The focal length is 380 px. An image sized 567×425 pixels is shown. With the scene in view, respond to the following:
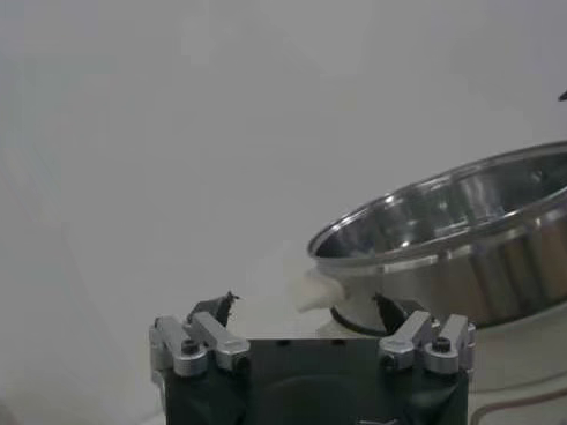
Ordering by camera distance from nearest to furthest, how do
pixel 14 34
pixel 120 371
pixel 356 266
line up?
pixel 356 266, pixel 14 34, pixel 120 371

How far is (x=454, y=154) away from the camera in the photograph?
734 mm

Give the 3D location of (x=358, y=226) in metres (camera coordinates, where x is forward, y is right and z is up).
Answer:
(0.502, 0.099, -0.019)

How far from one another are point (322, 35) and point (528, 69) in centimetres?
42.2

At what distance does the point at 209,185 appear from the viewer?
0.663 meters

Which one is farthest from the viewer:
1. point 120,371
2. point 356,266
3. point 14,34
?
point 120,371

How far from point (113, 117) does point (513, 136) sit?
2.451ft

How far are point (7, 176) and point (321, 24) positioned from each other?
578 mm

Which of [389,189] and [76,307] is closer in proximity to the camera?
[76,307]

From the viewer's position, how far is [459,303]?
10.92 inches

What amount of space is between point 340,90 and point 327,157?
0.123 m

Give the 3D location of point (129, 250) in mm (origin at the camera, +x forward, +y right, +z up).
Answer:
(647, -262, -64)

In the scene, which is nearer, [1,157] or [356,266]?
[356,266]

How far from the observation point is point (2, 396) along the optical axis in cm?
62.5

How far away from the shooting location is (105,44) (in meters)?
0.608

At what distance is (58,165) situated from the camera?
608 mm

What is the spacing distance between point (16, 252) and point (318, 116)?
0.552m

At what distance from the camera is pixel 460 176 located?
0.488m

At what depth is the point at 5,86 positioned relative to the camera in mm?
580

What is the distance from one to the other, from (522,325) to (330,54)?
556 millimetres

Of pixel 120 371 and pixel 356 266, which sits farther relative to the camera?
pixel 120 371

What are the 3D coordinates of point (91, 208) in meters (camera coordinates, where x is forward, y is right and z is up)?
(0.626, -0.317, 0.007)

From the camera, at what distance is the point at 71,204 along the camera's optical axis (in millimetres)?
618
